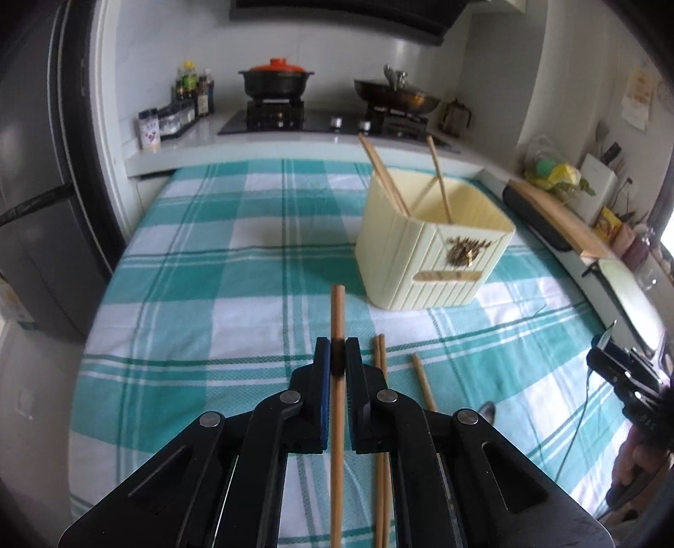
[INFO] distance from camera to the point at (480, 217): 12.0 in
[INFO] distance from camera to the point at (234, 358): 9.2 in
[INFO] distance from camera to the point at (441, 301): 12.0 in
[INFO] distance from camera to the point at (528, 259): 17.1 in
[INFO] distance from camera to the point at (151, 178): 20.5 in
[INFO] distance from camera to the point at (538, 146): 25.8 in
